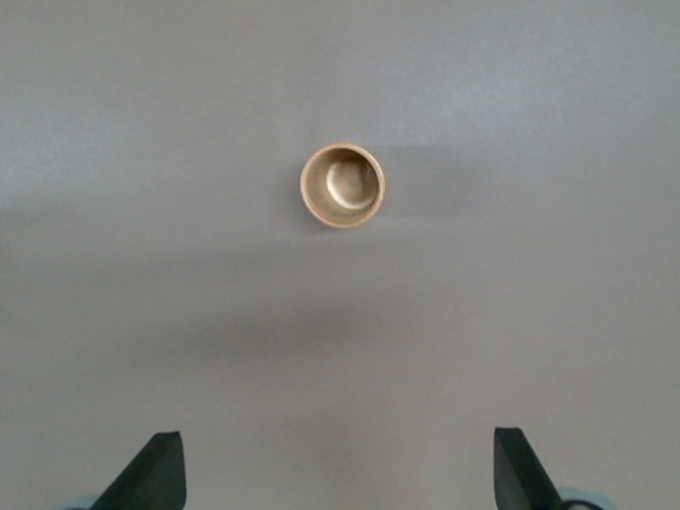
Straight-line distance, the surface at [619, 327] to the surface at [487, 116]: 30.1cm.
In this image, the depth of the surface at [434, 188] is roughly 61.4cm.
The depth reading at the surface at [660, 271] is 59.7cm.
